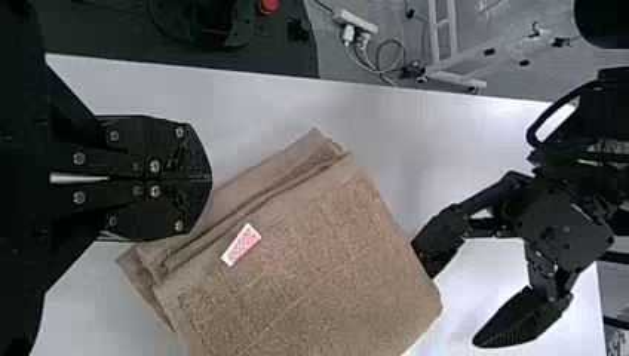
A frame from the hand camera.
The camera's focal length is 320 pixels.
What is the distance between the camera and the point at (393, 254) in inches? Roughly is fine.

Close to 10 in.

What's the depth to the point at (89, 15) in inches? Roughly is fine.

Maybe 23 in.

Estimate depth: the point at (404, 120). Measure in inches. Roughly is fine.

It's 14 in away.

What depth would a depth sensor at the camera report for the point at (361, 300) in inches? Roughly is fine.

Looks like 9 in.

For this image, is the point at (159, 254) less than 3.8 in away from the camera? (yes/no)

No.

